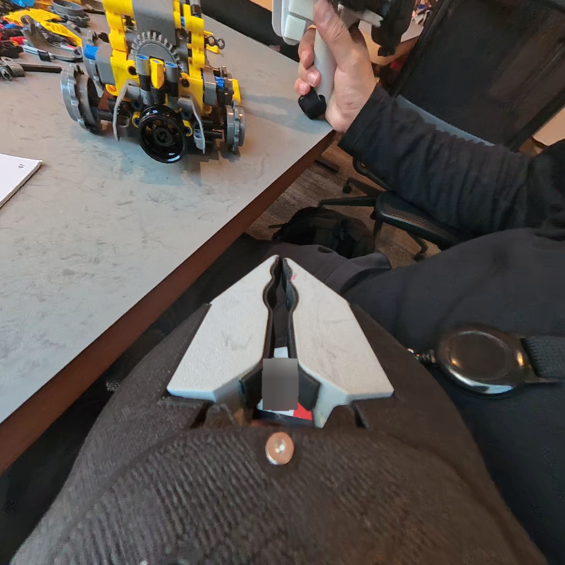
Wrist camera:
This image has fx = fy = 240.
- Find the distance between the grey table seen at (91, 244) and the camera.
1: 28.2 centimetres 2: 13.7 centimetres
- 2
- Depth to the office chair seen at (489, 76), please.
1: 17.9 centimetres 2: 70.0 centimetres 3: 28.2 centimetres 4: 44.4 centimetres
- 2
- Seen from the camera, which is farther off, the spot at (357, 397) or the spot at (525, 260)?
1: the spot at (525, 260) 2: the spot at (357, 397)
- 1
